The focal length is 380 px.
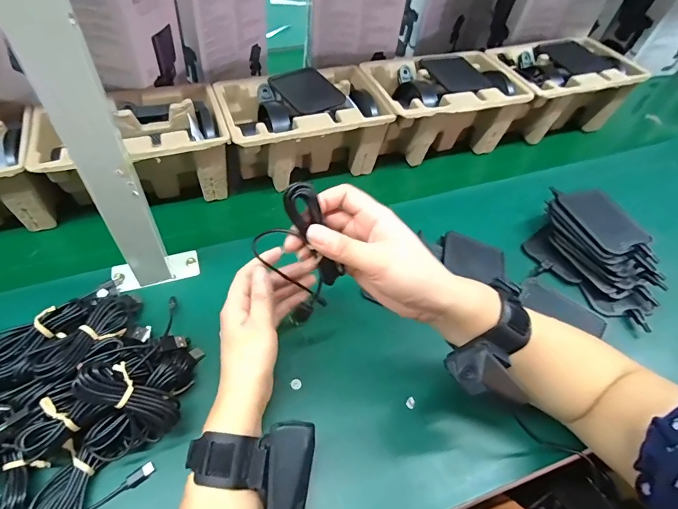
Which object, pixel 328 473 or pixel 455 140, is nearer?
pixel 328 473

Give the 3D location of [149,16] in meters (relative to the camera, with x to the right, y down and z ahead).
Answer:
(-0.255, -0.318, 0.490)

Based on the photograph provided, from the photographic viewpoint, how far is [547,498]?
836 mm

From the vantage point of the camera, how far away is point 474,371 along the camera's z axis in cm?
28.8

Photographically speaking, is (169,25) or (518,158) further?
(518,158)

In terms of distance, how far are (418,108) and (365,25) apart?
0.677 ft

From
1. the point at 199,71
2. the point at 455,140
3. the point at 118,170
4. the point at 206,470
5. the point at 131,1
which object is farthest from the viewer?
the point at 455,140

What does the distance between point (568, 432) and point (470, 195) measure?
358mm

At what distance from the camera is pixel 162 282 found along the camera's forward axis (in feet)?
1.40

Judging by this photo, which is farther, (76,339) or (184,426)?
(184,426)

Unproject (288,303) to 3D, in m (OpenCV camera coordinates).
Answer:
(-0.053, 0.050, 0.384)

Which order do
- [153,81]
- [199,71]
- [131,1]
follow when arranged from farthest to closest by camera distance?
1. [199,71]
2. [153,81]
3. [131,1]

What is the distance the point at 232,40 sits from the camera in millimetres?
602

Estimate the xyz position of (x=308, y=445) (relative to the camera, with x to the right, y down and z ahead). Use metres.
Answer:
(-0.024, 0.143, 0.287)

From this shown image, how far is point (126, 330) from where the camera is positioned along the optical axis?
34.6cm

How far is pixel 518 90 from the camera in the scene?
60.7 centimetres

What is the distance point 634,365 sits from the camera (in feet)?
1.14

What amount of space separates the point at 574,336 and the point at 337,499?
259mm

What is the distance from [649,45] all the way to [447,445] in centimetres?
94.4

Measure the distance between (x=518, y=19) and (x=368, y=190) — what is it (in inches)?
16.45

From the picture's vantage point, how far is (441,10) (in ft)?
2.48

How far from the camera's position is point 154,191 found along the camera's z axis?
51.8cm

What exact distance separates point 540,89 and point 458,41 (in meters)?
0.36
